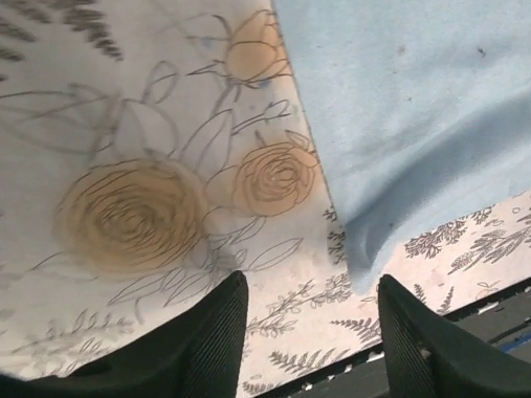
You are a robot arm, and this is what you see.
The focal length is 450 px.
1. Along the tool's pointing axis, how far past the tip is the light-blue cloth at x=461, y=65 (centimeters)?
4.8 cm
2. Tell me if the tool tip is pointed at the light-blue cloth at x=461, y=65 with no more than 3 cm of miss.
no
